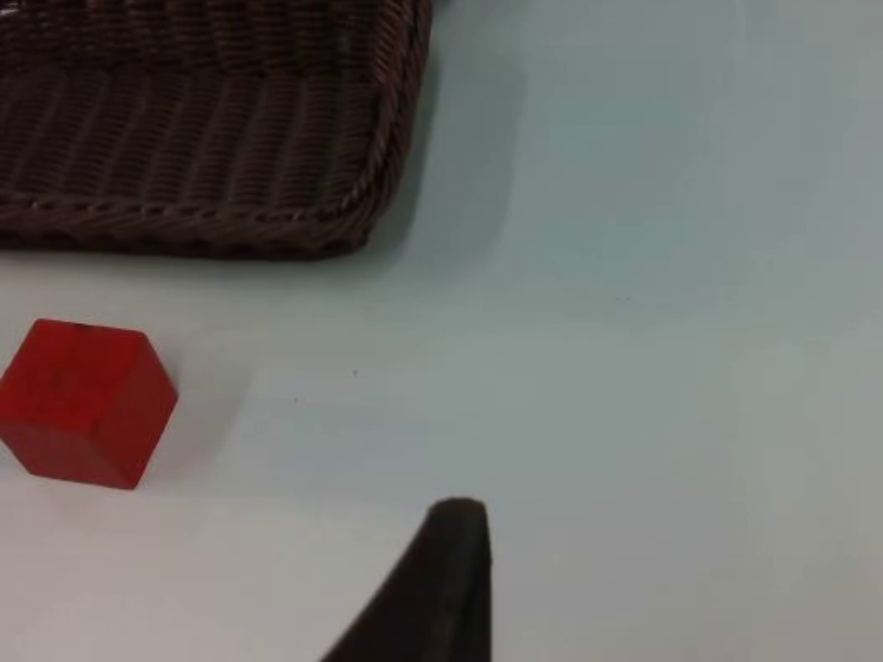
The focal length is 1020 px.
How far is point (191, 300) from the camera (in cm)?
49.7
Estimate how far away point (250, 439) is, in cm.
44.6
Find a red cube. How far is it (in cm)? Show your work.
Location: (86, 404)
Edges: (75, 482), (97, 328)
Size in the image = √((97 − 75)² + (482 − 328)²) = 156 px
True size ≈ 6.6 cm
Depth = focal length × true size / size in the image = 1020 × 6.6 / 156 = 43.2 cm
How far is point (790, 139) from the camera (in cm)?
55.8
